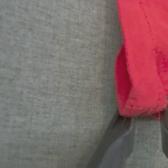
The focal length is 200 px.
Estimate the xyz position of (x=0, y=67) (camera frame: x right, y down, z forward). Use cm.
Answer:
(-3.0, -0.6, 8.2)

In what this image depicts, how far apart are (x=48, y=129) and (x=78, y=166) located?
0.75 inches

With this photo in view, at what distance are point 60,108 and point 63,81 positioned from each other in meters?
0.011

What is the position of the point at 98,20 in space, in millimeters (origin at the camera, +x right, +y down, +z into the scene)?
(7, -31, 95)

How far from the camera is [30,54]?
0.085 m

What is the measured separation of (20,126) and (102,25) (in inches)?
2.21

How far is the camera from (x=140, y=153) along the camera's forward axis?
0.087 meters

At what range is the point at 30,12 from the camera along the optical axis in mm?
89

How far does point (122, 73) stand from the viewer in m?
0.088

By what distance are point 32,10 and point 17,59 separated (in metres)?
0.022

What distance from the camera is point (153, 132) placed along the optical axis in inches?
3.53

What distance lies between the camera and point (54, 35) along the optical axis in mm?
89

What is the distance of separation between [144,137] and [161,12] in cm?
6.9

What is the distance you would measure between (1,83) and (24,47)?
0.017m

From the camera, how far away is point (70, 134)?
0.271 feet

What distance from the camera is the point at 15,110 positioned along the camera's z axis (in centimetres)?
8.0

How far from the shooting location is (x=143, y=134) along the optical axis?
8.8 centimetres

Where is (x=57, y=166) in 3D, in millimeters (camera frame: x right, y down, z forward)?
(-10, 32, 80)
